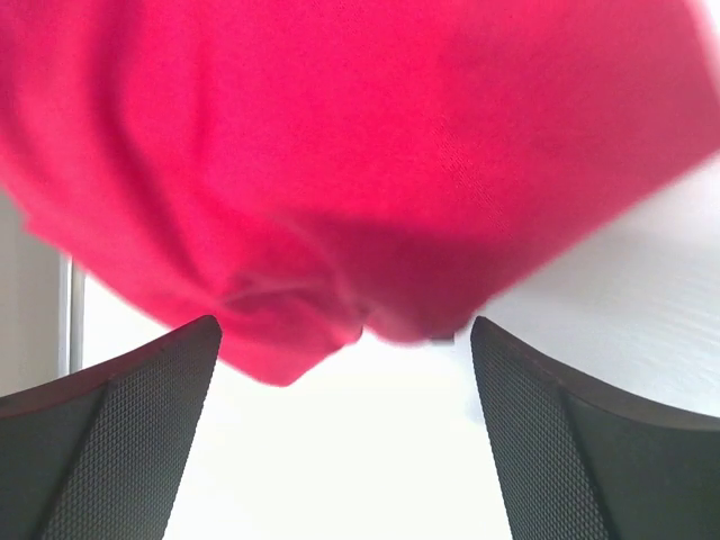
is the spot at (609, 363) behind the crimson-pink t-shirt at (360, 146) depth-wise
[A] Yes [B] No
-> [A]
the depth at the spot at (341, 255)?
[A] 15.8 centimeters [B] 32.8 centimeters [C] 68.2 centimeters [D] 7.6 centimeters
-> [A]
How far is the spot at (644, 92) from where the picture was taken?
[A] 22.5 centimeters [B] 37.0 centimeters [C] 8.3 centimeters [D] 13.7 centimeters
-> [D]
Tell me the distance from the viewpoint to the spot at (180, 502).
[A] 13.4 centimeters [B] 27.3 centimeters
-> [B]
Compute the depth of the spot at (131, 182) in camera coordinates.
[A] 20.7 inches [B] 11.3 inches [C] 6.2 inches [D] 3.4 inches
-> [C]
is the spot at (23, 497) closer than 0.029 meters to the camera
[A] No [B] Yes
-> [A]
